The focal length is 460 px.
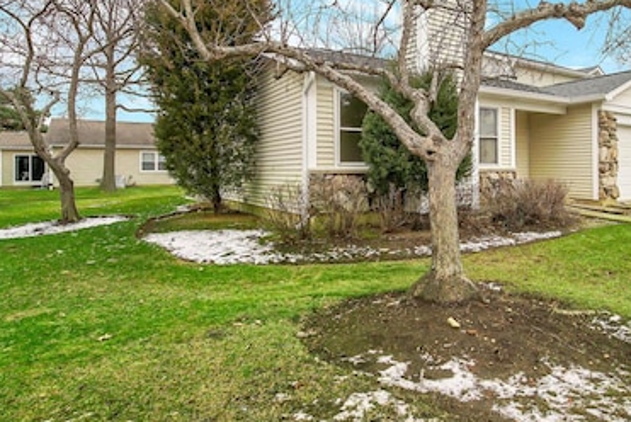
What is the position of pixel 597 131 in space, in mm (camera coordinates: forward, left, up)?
(11232, -7682, 2125)

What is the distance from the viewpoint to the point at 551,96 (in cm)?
1146

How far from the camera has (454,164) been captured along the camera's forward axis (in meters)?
3.77

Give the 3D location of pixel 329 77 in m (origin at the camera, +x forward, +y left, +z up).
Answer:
(4.11, -0.14, 1.21)

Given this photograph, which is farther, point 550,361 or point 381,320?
point 381,320

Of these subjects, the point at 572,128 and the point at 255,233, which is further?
the point at 572,128

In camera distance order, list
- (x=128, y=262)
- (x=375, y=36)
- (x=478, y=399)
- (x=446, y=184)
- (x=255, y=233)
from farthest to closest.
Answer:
(x=255, y=233), (x=128, y=262), (x=375, y=36), (x=446, y=184), (x=478, y=399)

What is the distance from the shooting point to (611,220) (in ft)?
29.8

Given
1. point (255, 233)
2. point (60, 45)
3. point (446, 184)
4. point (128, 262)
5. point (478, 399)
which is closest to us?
point (478, 399)

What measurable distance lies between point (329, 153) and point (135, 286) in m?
4.38

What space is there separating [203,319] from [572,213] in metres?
8.74

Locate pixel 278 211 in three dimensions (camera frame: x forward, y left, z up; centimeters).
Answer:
(878, 60, 2)

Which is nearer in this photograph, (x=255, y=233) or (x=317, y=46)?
(x=317, y=46)

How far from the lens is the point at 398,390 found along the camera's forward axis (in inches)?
110

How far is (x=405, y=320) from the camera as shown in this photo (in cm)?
364

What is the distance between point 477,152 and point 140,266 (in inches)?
277

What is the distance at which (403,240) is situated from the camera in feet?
25.8

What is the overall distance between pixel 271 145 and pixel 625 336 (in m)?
8.56

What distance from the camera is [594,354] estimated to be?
10.1 feet

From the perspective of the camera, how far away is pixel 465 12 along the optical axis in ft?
13.7

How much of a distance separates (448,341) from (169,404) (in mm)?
1782

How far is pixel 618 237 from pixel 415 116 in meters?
5.67

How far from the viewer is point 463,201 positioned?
955cm
